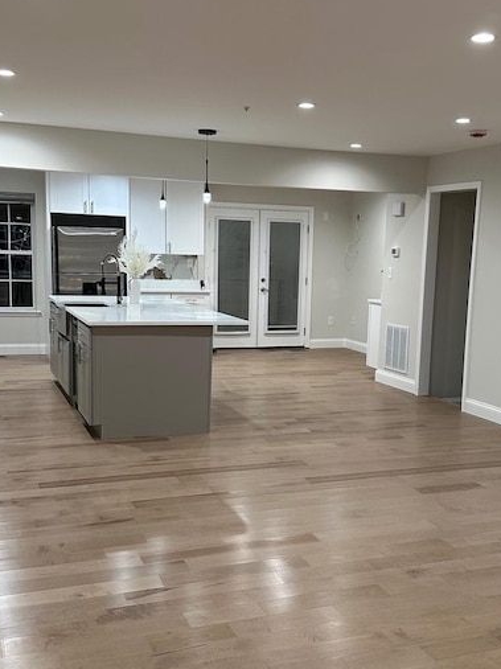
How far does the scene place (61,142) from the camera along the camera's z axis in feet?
21.5

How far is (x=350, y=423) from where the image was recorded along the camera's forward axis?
20.6ft

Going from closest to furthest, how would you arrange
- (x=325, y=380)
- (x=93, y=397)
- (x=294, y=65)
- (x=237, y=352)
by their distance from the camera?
(x=294, y=65)
(x=93, y=397)
(x=325, y=380)
(x=237, y=352)

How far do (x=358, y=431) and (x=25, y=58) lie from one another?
369cm

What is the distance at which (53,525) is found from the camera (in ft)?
12.4

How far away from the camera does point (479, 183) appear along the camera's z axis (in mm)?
6716

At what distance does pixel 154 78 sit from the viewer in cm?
440

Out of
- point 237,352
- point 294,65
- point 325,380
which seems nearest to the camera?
point 294,65

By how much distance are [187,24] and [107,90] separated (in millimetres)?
1645

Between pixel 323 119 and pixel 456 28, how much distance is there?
2.46m

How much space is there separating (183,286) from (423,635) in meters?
7.25

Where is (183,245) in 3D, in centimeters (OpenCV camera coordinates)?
(-86, -114, 944)

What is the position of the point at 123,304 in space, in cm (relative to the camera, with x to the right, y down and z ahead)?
(-122, -28, 709)

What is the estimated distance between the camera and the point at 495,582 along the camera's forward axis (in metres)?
3.21

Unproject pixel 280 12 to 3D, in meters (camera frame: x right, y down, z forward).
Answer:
(0.13, -1.34, 3.08)

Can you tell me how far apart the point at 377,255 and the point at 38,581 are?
786 cm

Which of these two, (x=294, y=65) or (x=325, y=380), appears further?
(x=325, y=380)

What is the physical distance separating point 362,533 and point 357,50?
243cm

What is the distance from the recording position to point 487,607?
2978mm

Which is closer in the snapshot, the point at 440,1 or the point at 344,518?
the point at 440,1

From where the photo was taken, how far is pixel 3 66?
168 inches

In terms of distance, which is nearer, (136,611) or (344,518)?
(136,611)

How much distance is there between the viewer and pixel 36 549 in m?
3.49
